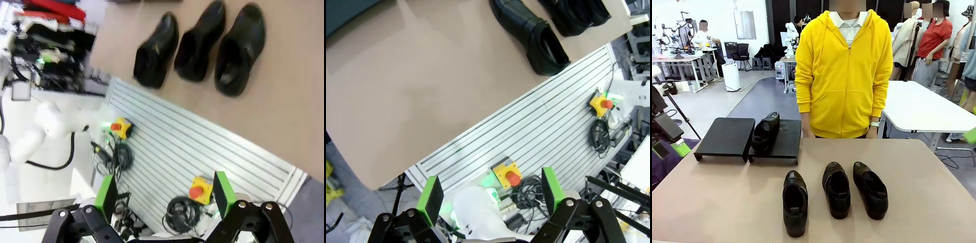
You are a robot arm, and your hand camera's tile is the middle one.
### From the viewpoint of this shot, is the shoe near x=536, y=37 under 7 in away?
No.

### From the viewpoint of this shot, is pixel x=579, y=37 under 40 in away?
Yes.

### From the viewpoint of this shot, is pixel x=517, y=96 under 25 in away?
Yes.

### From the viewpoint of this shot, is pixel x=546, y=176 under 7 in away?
Yes.

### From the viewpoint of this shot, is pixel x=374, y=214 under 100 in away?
Yes.

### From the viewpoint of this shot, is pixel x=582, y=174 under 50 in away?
Yes.

